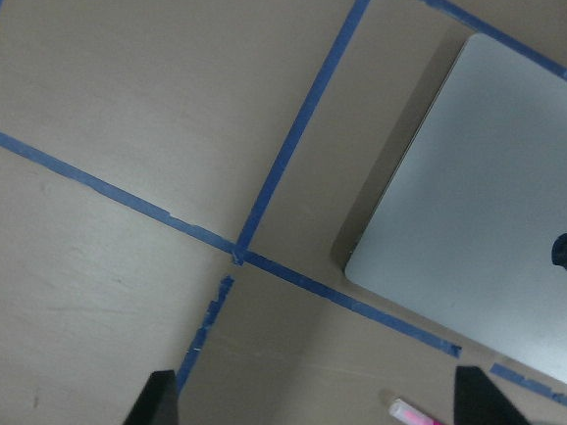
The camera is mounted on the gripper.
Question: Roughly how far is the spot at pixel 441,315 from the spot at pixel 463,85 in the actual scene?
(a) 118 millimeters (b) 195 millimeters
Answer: b

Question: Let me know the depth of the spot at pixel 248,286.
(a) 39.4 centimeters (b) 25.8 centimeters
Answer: a

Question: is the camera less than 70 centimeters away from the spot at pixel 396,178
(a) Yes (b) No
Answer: a

